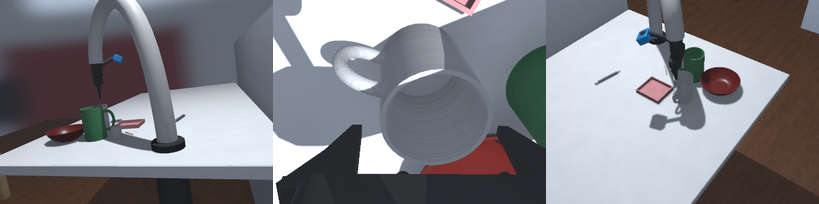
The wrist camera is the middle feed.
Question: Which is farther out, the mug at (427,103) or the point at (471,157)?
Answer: the point at (471,157)

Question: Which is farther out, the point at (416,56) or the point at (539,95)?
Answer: the point at (539,95)

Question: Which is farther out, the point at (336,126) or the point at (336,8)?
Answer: the point at (336,126)

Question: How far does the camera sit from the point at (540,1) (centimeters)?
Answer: about 26.3 centimeters

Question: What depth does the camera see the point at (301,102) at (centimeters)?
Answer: about 28.9 centimeters

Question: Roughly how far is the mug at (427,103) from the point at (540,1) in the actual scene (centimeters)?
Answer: about 12.3 centimeters

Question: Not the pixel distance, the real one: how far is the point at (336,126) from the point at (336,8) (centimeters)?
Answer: about 11.3 centimeters

